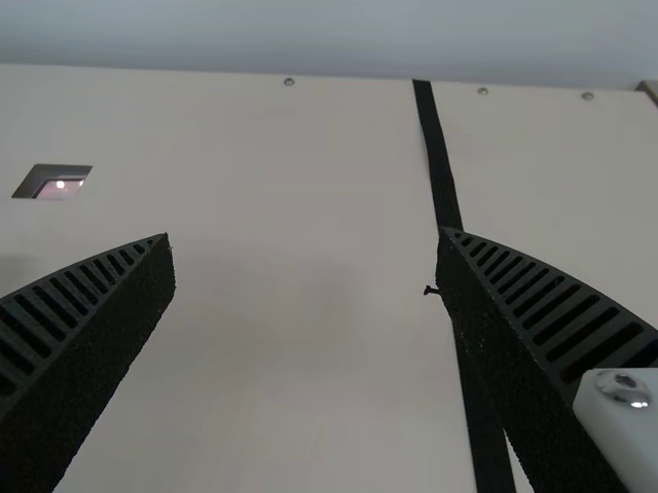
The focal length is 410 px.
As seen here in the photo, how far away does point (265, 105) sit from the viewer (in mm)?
491

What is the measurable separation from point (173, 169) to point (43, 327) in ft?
1.210

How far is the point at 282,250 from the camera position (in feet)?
1.169

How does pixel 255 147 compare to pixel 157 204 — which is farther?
pixel 255 147

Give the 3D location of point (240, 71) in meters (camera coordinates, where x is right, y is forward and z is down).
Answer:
(-0.128, 0.575, -0.250)

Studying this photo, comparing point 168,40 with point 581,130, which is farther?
point 168,40

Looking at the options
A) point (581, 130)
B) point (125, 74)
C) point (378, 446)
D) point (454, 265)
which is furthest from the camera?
point (125, 74)

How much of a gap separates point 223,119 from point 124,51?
22.7 centimetres

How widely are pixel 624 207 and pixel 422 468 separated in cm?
33.4

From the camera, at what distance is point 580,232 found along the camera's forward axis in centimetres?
38.0

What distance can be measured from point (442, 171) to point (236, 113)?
24.8cm

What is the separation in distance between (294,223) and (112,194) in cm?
18.4

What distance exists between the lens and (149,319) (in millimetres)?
108

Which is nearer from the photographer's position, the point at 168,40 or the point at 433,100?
the point at 433,100

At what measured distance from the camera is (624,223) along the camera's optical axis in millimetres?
390

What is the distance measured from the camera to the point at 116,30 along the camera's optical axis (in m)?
0.545

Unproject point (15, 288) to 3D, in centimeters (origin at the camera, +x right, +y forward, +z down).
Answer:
(-25.9, 32.9, 3.5)

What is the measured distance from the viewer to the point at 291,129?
0.461 m

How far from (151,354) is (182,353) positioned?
23 mm

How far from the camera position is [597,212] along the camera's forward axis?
15.63 inches

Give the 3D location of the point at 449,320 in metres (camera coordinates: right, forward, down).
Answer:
(0.095, 0.318, 0.059)

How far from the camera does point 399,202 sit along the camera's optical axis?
0.396m

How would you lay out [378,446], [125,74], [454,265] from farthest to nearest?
[125,74]
[378,446]
[454,265]
